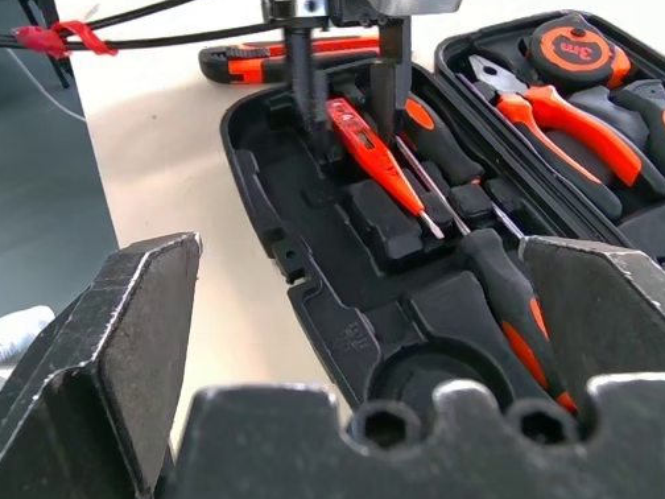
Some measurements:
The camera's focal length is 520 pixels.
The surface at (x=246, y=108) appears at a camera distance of 0.304 metres.
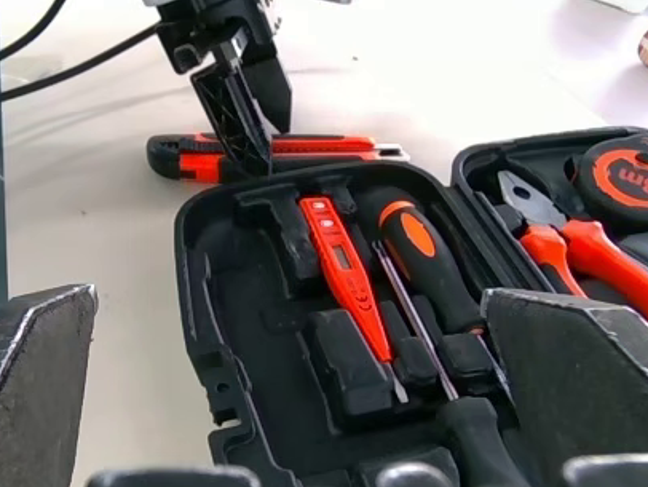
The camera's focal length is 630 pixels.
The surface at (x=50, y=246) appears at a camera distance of 0.313 metres.
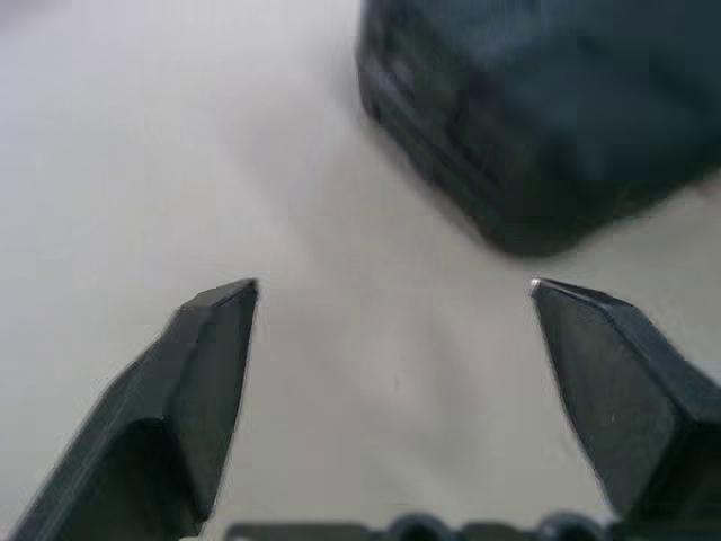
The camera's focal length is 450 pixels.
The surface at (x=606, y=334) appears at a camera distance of 0.074 metres.
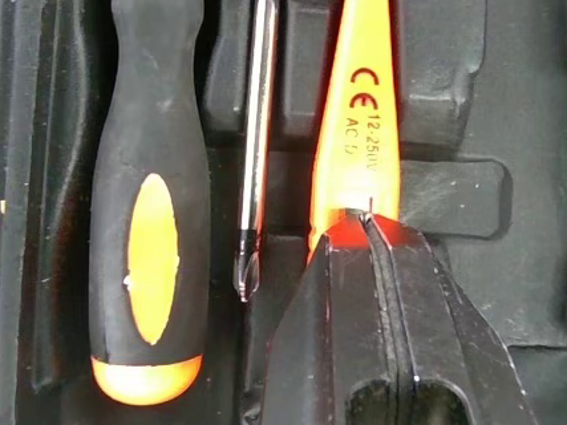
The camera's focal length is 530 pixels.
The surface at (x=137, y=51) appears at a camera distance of 0.100 metres.
